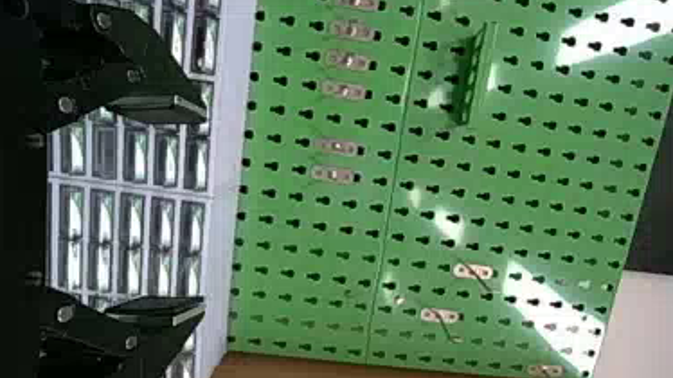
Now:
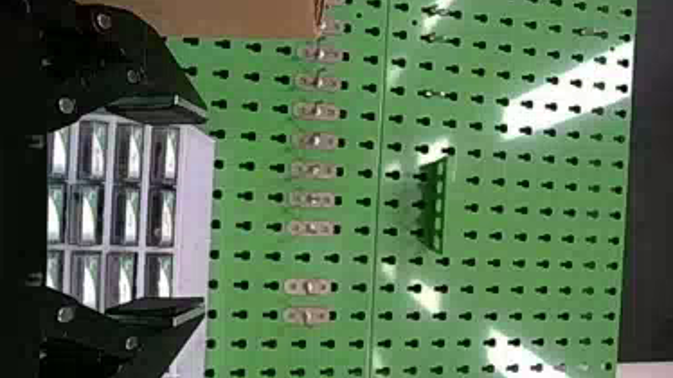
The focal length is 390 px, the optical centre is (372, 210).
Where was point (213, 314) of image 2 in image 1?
[247, 162]
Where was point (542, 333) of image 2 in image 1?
[556, 224]
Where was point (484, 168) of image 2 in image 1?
[524, 48]
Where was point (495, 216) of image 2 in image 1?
[527, 101]
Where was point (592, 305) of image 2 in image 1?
[612, 203]
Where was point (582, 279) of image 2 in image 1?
[606, 177]
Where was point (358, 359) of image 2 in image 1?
[376, 222]
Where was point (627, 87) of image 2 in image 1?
out of view
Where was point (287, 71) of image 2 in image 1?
out of view
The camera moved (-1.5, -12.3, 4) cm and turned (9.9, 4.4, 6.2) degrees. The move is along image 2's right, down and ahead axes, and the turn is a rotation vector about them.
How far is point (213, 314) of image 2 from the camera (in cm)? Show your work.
In image 1: (247, 162)
Lens distortion: small
With the camera's turn undone = (247, 162) rotated by (-9.9, -4.4, -6.2) degrees = (213, 245)
Disparity in y = 245 - 314 = -69 px
Pixels from centre = 245 - 210 = 35 px
Depth = (focal length · move down - pixels from centre · move ahead) / disparity = (390 · (-12.3) - 35 · 4) / (-69) = (-4797 - 140) / (-69) = -4937 / (-69) = 71.6 cm
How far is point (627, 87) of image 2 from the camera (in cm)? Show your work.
In image 1: out of view, so can't triangulate
Estimated depth ≈ 82.3 cm
